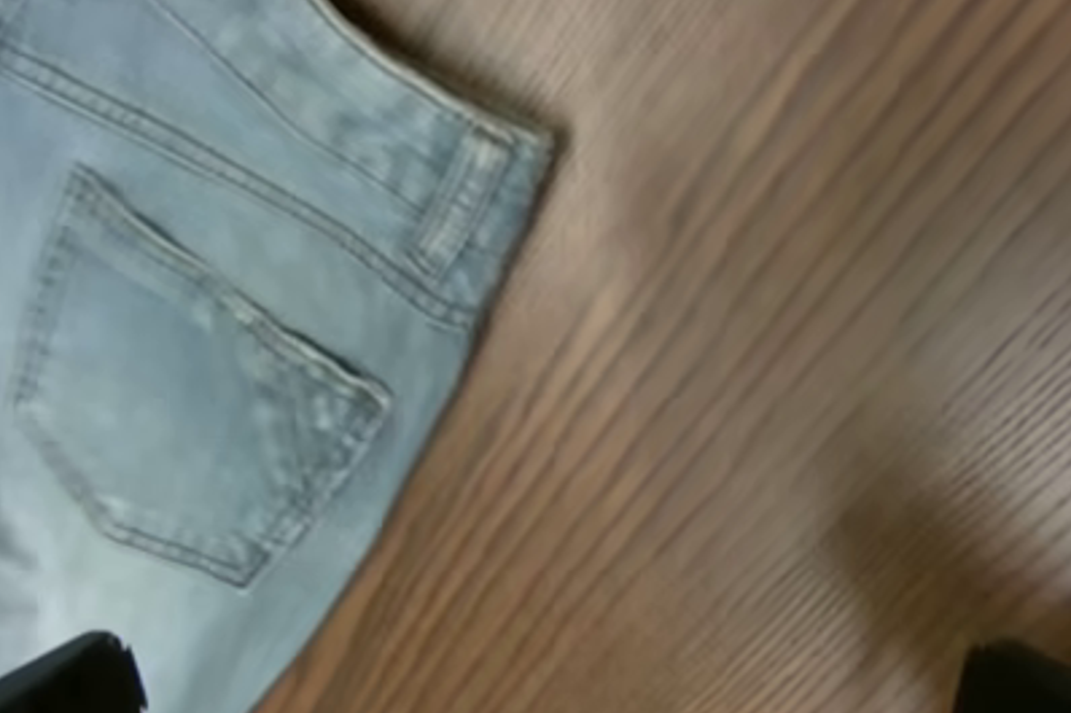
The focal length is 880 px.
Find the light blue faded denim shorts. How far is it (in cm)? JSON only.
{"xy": [108, 227], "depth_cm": 30.5}
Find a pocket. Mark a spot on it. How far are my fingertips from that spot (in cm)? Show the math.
Where the fingertips would meet: pixel (544, 682), depth ~ 9.5 cm
Pocket: pixel (205, 423), depth ~ 32.3 cm
Forward = object depth - fingertip depth = 32.3 - 9.5 = 22.8 cm
Right of the fingertips ~ -12.6 cm
Down from the fingertips ~ -1.2 cm
Straight-line distance = sqrt(forward**2 + right**2 + down**2) = sqrt(22.8**2 + (-12.6)**2 + (-1.2)**2) = 26.1 cm
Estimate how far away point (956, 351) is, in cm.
26.5
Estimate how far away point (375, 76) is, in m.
0.27
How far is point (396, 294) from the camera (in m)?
0.29
